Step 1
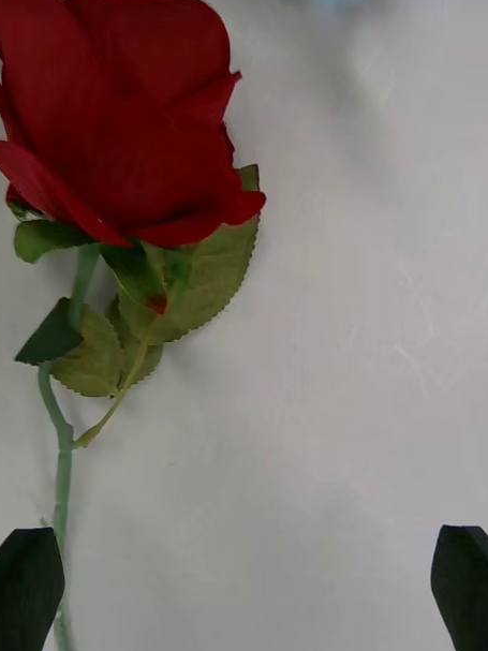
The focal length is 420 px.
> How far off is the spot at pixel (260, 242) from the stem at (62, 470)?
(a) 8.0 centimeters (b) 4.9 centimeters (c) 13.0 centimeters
c
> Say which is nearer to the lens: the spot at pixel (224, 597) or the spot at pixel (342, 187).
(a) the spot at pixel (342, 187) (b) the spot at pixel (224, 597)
a
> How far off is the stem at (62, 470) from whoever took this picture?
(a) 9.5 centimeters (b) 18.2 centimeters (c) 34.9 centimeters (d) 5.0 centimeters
b
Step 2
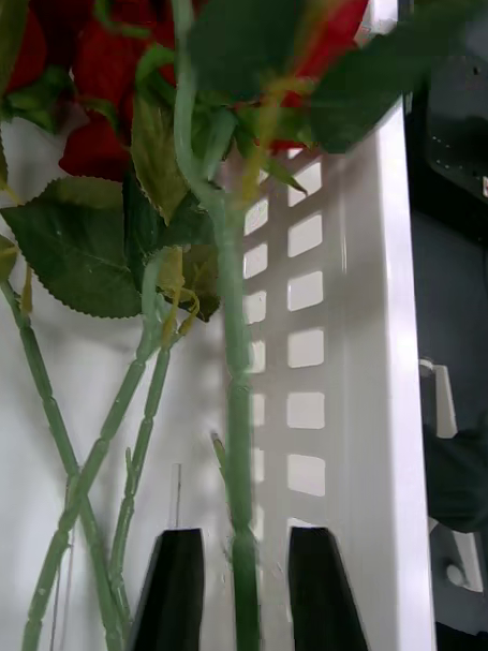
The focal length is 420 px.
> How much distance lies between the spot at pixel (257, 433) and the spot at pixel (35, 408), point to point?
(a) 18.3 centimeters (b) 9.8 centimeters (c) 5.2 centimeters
b
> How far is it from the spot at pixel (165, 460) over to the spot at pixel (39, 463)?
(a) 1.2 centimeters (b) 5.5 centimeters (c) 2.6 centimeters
b
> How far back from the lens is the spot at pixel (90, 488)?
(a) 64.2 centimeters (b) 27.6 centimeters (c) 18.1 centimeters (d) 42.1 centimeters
c
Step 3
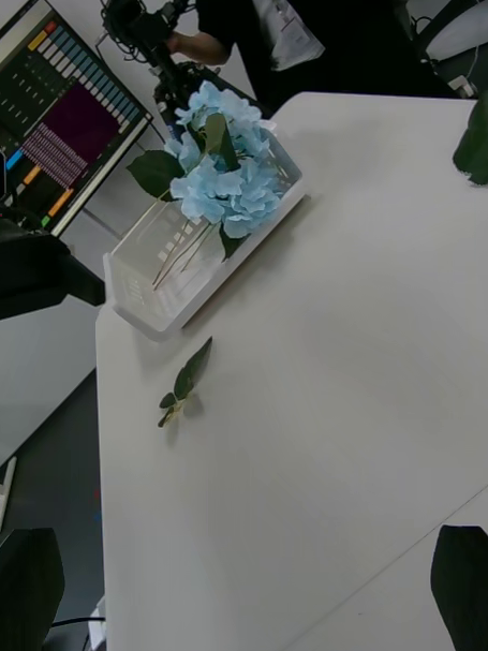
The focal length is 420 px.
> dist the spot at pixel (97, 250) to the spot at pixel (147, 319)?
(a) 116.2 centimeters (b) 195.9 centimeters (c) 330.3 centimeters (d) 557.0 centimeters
b
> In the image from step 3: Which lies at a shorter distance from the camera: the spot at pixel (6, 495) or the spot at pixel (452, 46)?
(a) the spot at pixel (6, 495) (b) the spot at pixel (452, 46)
b
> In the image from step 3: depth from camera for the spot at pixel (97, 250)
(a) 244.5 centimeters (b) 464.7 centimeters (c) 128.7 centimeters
a
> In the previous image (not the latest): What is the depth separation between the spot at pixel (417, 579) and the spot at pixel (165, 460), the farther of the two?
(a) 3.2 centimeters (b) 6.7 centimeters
b
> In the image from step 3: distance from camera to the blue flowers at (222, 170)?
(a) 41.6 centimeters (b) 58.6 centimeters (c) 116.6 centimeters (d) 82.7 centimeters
b
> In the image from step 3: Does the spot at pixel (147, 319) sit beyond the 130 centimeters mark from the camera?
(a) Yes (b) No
b
